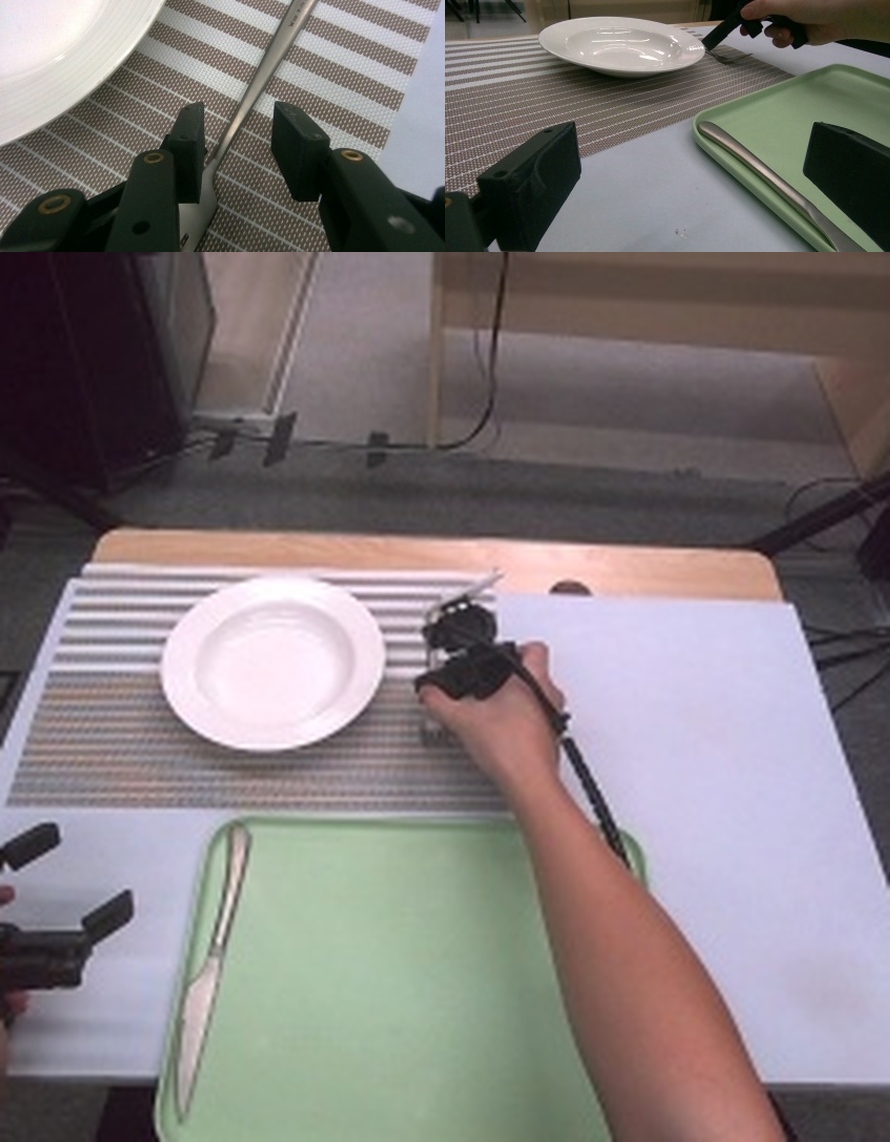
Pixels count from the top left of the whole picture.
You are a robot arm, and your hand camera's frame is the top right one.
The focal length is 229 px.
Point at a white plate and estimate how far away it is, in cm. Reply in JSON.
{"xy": [618, 44], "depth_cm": 35.2}
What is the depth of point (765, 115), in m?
0.25
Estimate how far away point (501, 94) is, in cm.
22.8
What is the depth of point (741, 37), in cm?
51.3
